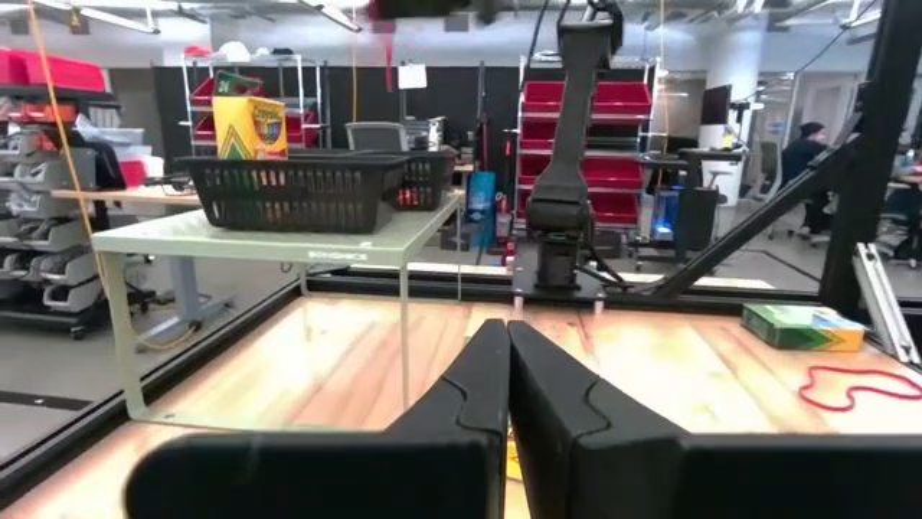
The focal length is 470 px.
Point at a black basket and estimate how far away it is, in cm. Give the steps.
Position in the image: (321, 192)
Edges: (198, 193), (396, 193)
Size in pixels = 396 - 198 = 198 px
Physical size: about 15.0 cm
Distance from the camera = focal length * physical size / size in pixels = 470 * 15.0 / 198 = 35.6 cm
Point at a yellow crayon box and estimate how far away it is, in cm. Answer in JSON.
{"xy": [251, 130], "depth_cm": 34.9}
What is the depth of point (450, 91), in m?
3.67
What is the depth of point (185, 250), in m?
0.33
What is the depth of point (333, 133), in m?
3.83
